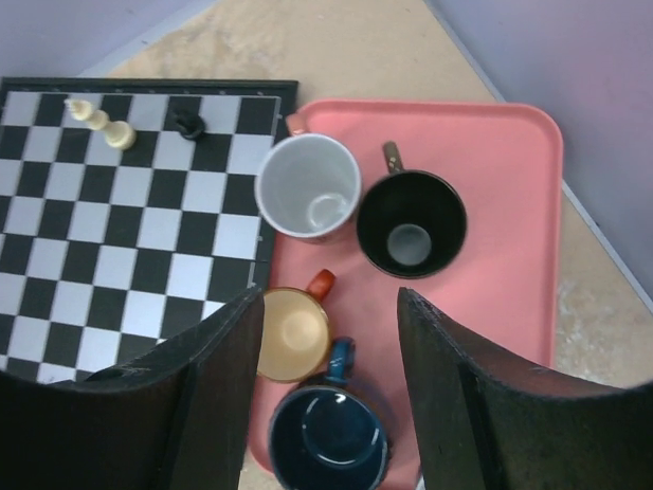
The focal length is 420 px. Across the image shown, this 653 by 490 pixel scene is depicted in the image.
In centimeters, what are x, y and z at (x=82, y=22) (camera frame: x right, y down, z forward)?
(-23.9, -21.8, 40.8)

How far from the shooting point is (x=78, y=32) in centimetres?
41.5

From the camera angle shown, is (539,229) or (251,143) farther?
(251,143)

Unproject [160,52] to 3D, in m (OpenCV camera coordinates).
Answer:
(-0.166, -0.193, 0.417)

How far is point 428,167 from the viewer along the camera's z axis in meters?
0.34

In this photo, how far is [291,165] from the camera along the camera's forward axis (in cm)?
28.5

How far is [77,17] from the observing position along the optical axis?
401 millimetres

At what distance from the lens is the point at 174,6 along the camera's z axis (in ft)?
1.40

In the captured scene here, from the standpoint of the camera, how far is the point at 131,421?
0.05m

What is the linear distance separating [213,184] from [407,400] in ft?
0.77

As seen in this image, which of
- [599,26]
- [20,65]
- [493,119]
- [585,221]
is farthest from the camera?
[20,65]

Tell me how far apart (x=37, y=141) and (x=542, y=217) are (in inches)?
18.01

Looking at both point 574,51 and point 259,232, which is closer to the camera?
point 574,51

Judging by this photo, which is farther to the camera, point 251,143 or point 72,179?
point 72,179

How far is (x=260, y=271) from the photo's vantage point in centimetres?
33.2

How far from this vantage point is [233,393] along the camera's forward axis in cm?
10.4

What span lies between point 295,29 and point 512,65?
0.648 feet

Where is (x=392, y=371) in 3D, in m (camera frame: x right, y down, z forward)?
(0.050, 0.097, 0.318)

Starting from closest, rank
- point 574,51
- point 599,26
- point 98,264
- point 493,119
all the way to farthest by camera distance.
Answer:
1. point 599,26
2. point 574,51
3. point 493,119
4. point 98,264

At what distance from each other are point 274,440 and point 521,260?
0.22 m

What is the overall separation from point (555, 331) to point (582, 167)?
0.13 m

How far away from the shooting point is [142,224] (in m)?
0.36

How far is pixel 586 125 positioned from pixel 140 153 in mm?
360
